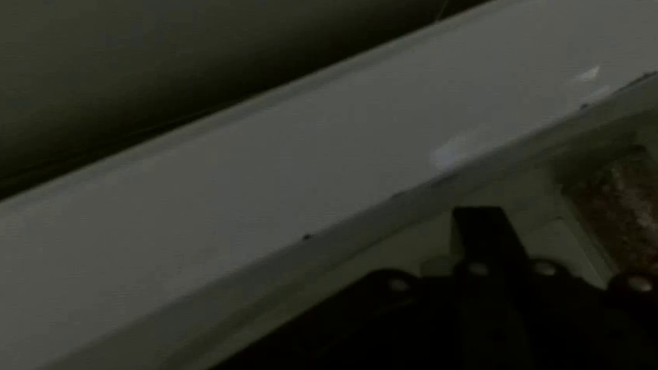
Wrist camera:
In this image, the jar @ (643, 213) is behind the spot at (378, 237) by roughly 6 cm.
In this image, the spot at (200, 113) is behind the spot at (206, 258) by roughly 5 cm.
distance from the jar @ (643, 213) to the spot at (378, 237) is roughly 13 cm
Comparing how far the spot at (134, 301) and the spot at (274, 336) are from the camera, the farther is the spot at (134, 301).
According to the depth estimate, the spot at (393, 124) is 14 cm from the camera.
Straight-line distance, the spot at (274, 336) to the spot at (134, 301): 4 cm.
